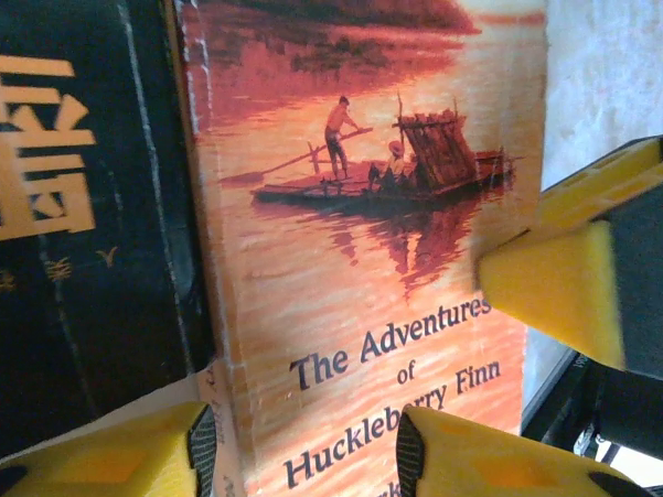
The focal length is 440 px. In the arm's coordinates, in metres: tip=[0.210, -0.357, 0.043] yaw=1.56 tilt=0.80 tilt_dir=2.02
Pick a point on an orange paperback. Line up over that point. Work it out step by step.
Orange paperback: at (367, 132)
Spot straight below the gripper: (283, 414)
Offset right in the image: about 0.021 m
Offset up in the image: about 0.064 m
Image right, in the arm's axes = (cos(yaw), sin(yaw)) = (cos(1.56), sin(1.56)) = (0.011, 1.000)
Image up, in the arm's axes = (-sin(yaw), cos(yaw)) = (-1.000, 0.011)
Move = offset right * image right + offset up * image up = 0.021 * (0.011, 1.000) + 0.064 * (-1.000, 0.011) = (-0.064, 0.022) m
Target = tip + move = (0.210, -0.357) + (-0.064, 0.022) = (0.146, -0.335) m
Length of the move = sqrt((-0.064)^2 + 0.022^2) = 0.068 m
Lined up already (within 0.02 m)? 0.068 >= 0.02, so no
